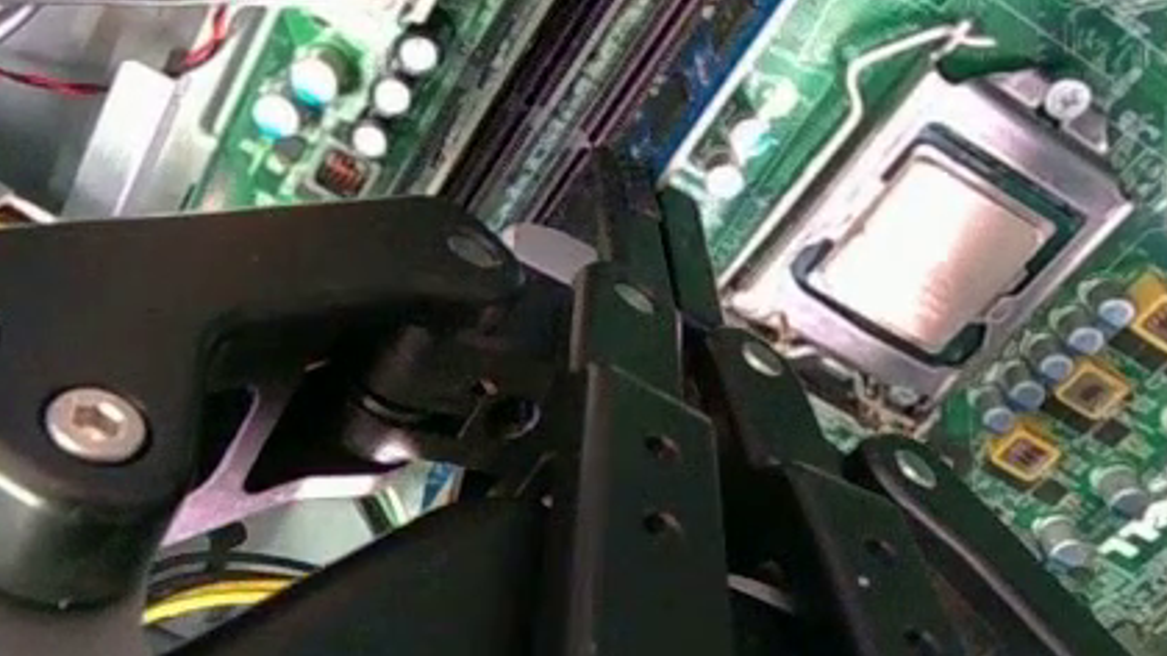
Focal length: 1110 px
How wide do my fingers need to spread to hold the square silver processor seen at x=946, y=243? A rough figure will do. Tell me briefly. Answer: About 0.03 m.
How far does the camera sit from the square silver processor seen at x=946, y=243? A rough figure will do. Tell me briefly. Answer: 0.19 m from the camera.
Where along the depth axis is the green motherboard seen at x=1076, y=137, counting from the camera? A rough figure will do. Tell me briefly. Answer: About 0.18 m.
